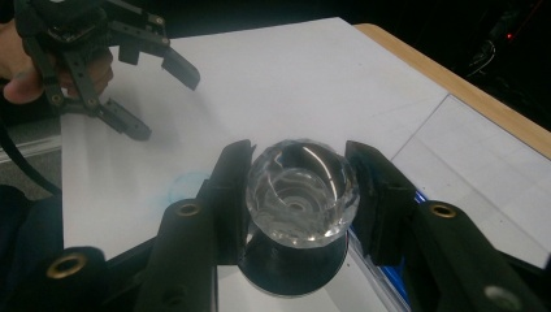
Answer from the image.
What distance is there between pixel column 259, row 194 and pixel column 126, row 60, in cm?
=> 25 centimetres
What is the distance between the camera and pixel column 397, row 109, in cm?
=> 38 centimetres
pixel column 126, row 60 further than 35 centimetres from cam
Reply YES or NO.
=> NO
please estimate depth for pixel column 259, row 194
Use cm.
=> 9 centimetres
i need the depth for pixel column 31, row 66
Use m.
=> 0.22 metres
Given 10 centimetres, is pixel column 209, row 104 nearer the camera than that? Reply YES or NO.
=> NO
